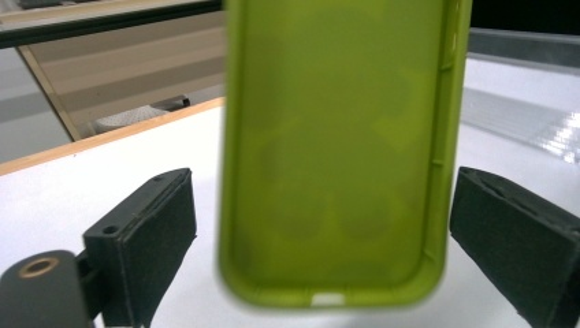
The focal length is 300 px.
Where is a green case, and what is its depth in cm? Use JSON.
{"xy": [345, 66], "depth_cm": 11.4}
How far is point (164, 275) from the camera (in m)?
0.08
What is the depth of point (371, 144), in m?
0.11
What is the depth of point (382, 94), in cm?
11.5
